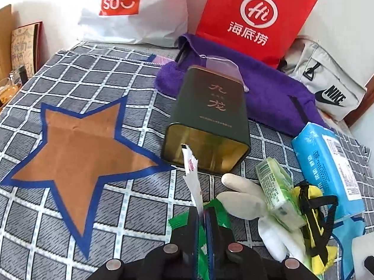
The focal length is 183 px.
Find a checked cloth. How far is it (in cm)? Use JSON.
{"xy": [114, 78], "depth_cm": 23.8}
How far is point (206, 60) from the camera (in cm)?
34.0
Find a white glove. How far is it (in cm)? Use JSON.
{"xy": [242, 197], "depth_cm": 16.8}
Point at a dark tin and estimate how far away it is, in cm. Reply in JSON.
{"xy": [210, 120], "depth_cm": 16.0}
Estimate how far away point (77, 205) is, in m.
0.137
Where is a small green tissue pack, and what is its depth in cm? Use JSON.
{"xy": [278, 193], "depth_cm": 15.3}
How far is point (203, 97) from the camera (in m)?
0.176
